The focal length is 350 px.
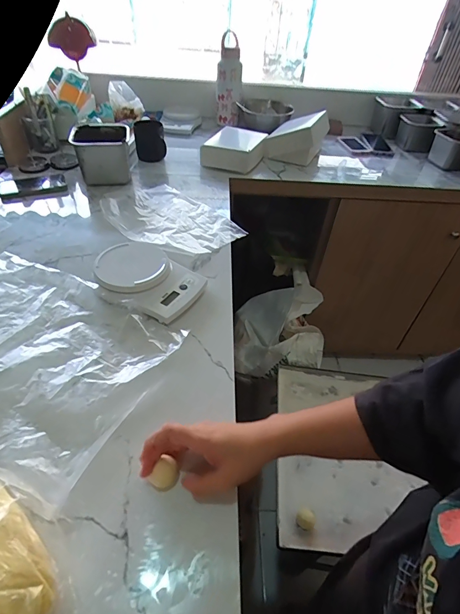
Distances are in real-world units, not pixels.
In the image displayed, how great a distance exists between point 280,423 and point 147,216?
567 mm

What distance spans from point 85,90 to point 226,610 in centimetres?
123.7

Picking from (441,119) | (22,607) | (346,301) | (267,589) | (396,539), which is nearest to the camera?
(22,607)

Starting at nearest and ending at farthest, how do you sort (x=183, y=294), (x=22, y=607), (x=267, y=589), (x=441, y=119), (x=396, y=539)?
(x=22, y=607), (x=396, y=539), (x=183, y=294), (x=267, y=589), (x=441, y=119)

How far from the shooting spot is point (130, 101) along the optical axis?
106.7 centimetres

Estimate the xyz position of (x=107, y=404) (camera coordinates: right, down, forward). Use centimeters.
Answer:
(-15.5, 12.3, 44.7)

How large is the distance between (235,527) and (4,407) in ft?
1.04

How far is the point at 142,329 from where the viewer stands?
53.6 centimetres

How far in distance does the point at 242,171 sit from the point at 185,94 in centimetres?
43.2

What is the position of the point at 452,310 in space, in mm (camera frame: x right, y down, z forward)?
(837, 11, 1323)

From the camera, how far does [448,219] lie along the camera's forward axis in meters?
1.05

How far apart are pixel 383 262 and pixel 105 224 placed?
0.95m

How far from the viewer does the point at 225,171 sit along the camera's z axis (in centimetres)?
96.9

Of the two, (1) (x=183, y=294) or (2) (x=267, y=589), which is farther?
(2) (x=267, y=589)

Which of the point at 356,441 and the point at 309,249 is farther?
the point at 309,249

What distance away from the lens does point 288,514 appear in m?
0.68

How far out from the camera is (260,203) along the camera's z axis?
1.21 metres

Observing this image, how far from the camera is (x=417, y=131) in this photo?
1136 mm

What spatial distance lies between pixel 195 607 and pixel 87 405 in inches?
9.59

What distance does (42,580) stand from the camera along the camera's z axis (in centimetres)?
30.2

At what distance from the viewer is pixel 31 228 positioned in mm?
732

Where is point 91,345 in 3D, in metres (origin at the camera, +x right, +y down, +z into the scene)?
(-0.205, 0.057, 0.521)

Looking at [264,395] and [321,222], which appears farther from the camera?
[321,222]
